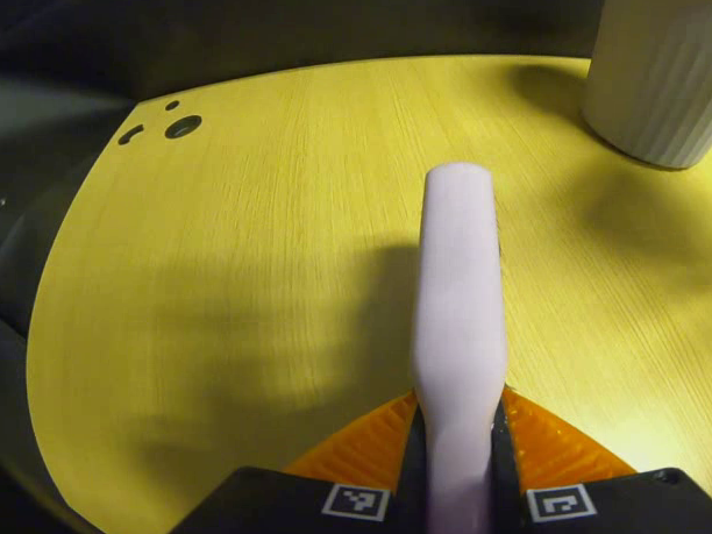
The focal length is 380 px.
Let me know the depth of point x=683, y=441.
13.5 centimeters.

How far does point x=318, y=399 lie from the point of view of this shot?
20.0 centimeters.

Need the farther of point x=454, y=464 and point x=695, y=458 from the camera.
Point x=695, y=458.

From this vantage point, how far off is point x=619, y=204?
24.8 centimeters.

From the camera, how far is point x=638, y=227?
23.1 centimeters.

